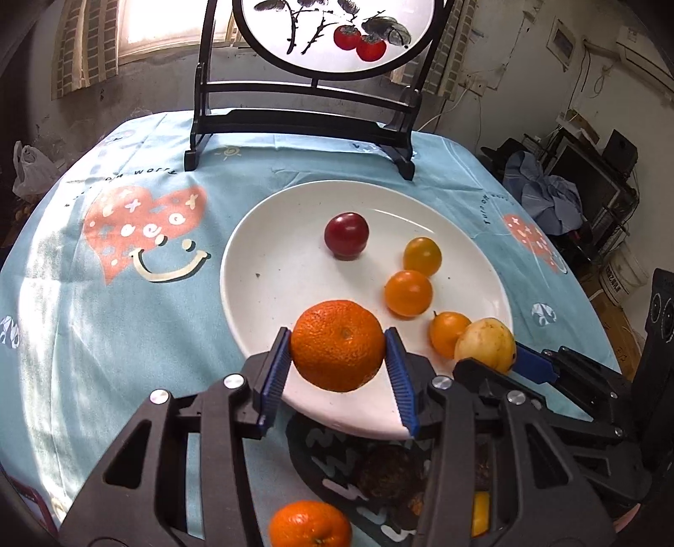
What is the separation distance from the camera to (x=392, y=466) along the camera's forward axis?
12.0cm

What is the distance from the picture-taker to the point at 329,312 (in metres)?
0.112

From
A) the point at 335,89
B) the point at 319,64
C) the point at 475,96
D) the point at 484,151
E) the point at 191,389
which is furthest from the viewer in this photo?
the point at 484,151

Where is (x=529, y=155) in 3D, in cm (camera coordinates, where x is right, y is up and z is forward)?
(87.0, 50.4, 85.1)

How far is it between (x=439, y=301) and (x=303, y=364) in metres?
0.171

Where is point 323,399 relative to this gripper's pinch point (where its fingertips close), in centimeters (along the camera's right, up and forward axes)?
(-0.8, -4.5, 1.1)

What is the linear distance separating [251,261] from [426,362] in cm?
15.8

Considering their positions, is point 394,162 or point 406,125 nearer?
point 406,125

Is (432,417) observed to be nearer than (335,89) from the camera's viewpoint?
Yes

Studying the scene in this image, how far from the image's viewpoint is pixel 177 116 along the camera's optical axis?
40.9 cm

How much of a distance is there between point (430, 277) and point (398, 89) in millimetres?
982

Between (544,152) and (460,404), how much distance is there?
1637mm

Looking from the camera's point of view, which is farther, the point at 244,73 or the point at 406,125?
the point at 244,73

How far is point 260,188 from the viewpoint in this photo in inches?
11.23

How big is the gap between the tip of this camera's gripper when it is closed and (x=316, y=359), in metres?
0.030

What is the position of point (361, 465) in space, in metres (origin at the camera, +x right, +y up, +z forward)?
(0.015, -0.124, 0.126)

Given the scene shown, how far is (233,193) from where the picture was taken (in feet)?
0.879

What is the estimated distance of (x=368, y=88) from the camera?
0.855 metres

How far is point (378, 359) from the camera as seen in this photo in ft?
0.352

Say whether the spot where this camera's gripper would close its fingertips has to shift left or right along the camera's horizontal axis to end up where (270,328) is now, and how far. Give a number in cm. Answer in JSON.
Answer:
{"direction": "left", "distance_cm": 4.7}

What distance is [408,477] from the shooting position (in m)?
0.115

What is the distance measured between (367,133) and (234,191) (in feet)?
0.845

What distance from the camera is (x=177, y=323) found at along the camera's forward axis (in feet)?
0.534

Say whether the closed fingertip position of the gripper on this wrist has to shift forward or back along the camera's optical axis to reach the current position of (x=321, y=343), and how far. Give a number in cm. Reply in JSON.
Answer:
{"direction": "back", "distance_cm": 2.7}

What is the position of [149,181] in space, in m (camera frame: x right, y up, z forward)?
(-0.236, 0.107, 0.251)

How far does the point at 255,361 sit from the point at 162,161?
35.6cm

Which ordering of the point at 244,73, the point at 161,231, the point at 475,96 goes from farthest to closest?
1. the point at 475,96
2. the point at 244,73
3. the point at 161,231
